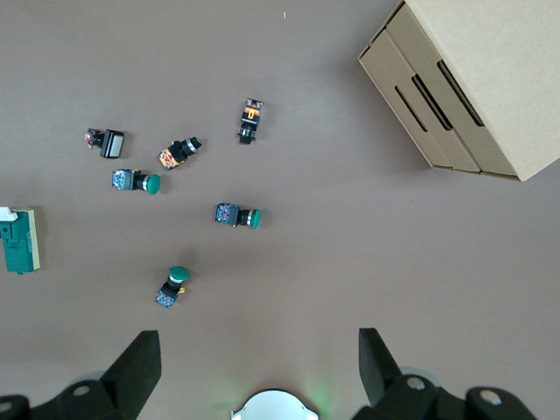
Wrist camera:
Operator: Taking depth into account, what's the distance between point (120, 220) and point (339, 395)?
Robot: 584mm
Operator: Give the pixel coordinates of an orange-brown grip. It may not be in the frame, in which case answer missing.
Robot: missing
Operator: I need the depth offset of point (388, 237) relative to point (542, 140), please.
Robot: 284mm
